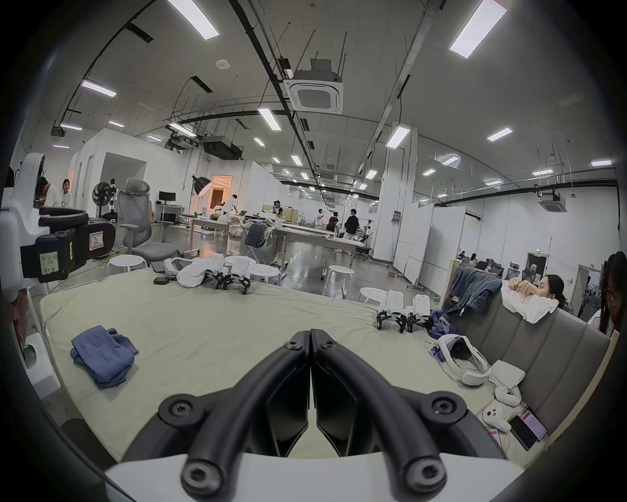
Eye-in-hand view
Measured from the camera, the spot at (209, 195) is 668 centimeters away.
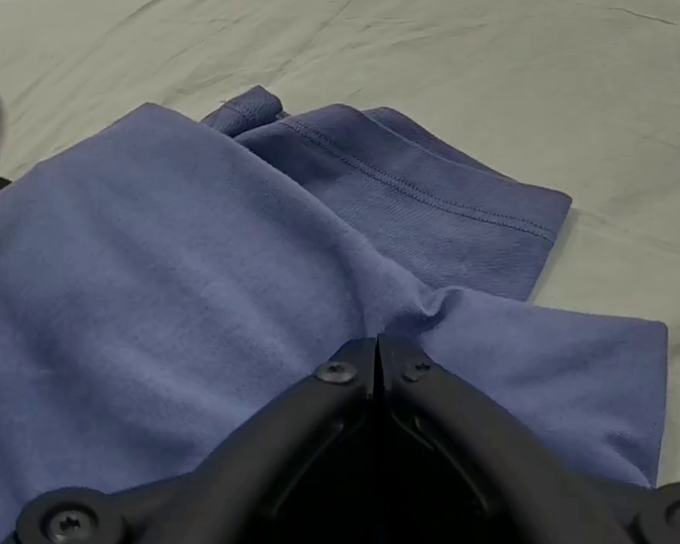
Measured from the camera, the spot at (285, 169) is 17 centimeters away.
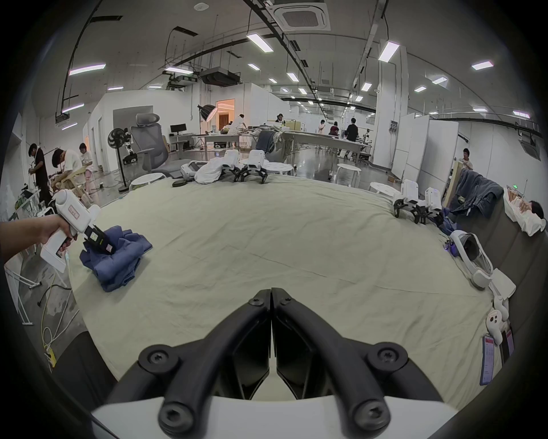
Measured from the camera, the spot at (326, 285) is 32 centimeters away.
